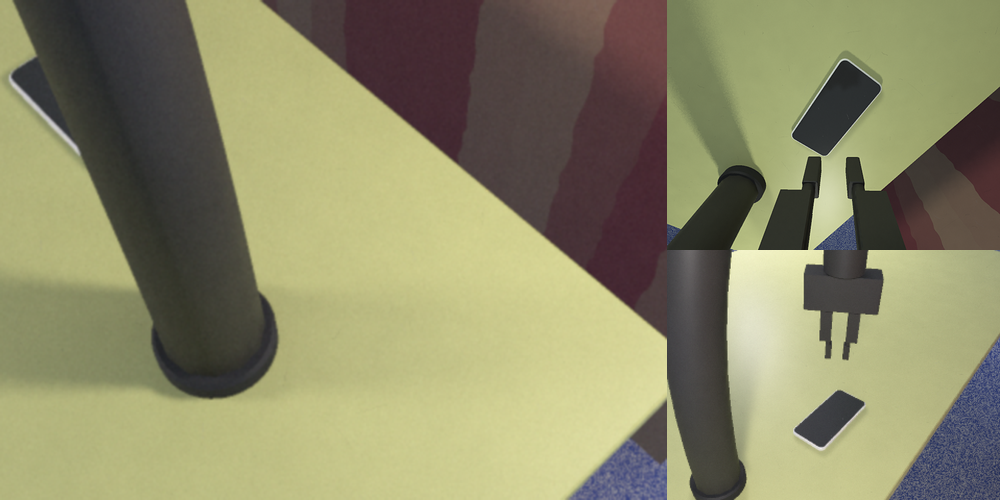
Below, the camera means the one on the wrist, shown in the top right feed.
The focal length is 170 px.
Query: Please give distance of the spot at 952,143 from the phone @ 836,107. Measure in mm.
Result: About 608 millimeters.
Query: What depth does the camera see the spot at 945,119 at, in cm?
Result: About 28.9 centimeters.
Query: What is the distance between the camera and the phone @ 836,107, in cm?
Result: About 27.7 centimeters.
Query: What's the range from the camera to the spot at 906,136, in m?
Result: About 0.305 meters.
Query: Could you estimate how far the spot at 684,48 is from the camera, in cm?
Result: About 25.5 centimeters.
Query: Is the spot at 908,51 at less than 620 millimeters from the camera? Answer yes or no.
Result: Yes.
